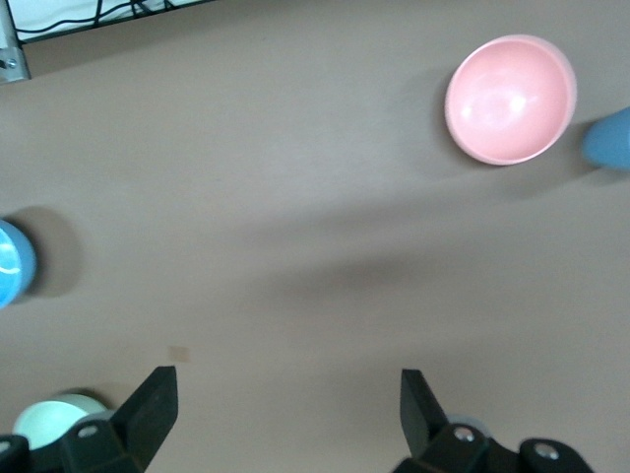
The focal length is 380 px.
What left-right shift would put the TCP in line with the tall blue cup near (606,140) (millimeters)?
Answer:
About 331 millimetres right, I think.
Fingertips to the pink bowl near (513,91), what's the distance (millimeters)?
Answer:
Around 442 millimetres to the pink bowl.
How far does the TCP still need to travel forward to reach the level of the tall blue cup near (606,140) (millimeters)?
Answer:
Around 265 millimetres forward.
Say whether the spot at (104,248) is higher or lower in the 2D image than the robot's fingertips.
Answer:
The spot at (104,248) is higher in the 2D image.
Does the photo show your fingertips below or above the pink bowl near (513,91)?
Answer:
In the photo, the fingertips are below the pink bowl near (513,91).
